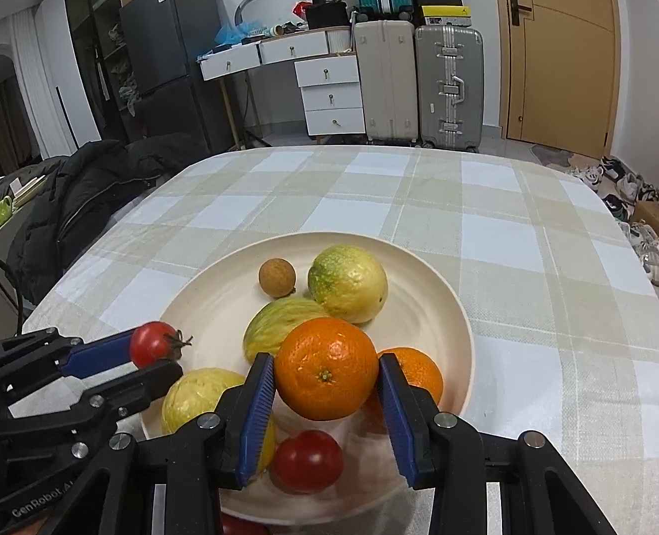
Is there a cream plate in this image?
yes
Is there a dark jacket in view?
yes
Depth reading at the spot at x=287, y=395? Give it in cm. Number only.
10.7
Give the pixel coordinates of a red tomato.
x=155, y=342
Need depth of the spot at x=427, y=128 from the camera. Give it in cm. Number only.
234.1
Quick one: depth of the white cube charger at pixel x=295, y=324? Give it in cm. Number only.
white cube charger not found
